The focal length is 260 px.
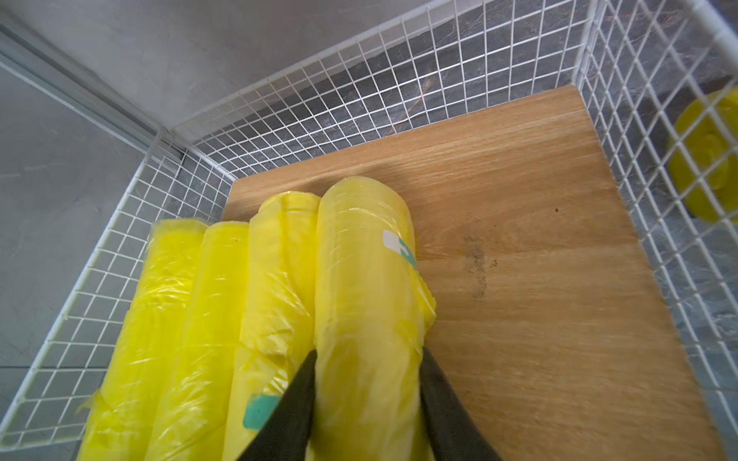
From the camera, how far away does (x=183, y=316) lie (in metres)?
0.154

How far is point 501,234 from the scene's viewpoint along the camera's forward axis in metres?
0.136

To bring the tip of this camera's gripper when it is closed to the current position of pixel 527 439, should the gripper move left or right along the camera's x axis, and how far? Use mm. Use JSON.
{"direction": "right", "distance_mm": 63}

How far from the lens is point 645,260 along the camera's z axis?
4.26 inches

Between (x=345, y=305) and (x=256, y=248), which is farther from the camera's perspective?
(x=256, y=248)

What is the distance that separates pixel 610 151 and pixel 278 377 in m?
0.181

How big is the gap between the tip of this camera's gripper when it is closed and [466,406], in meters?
0.054

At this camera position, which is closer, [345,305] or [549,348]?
[345,305]

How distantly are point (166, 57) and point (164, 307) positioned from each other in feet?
1.044

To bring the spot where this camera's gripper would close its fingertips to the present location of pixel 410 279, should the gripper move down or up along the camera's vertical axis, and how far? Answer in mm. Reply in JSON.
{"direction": "up", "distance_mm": 29}

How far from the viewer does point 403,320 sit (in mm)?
86

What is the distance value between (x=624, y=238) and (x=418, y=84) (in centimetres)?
17.4

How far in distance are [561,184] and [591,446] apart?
0.104 meters

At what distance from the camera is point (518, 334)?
4.57 inches

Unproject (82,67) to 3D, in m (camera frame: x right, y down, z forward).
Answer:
(-0.366, -0.182, 0.329)

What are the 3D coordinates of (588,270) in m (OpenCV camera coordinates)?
(0.098, 0.021, 0.115)

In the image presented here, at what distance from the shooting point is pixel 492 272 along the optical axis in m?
0.130

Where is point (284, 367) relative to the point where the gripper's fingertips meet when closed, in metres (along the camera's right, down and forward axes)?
(-0.034, 0.005, 0.008)

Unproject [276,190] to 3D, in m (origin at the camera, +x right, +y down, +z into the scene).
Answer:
(-0.080, -0.024, 0.224)

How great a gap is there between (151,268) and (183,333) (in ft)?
0.183

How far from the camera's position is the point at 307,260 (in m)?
0.128

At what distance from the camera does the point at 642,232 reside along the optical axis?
0.366ft

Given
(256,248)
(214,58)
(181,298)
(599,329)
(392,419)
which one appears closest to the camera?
(392,419)

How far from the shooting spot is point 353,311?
86 millimetres

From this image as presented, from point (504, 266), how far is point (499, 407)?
0.057 meters

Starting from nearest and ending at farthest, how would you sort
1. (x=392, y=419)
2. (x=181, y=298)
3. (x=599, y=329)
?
1. (x=392, y=419)
2. (x=599, y=329)
3. (x=181, y=298)

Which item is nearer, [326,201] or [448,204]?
[326,201]
